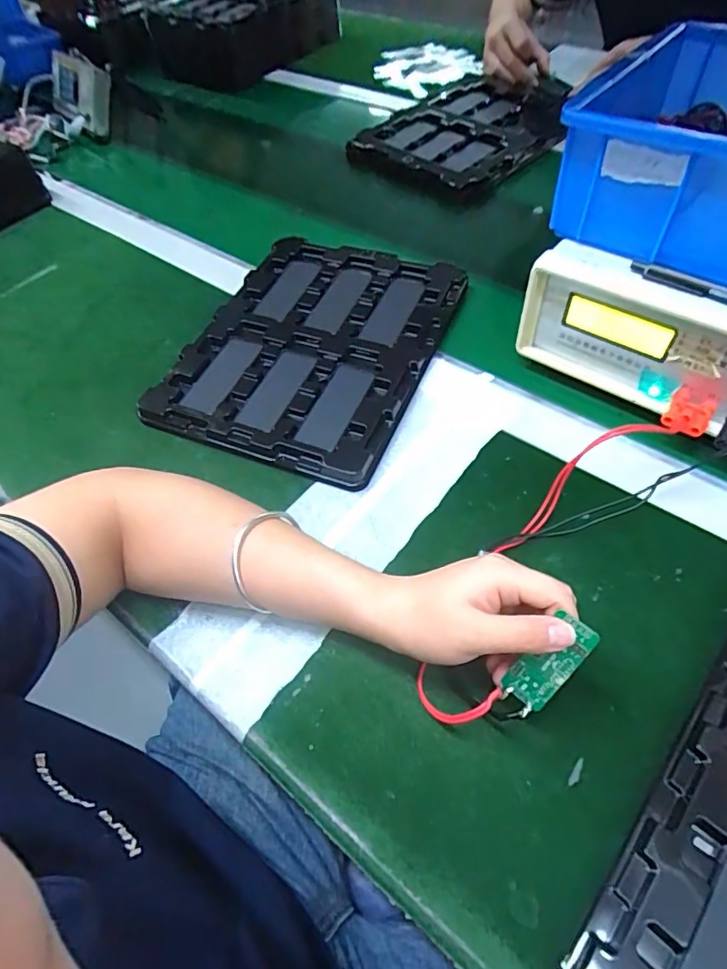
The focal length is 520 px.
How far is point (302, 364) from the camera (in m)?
0.490
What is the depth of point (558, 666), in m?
0.274
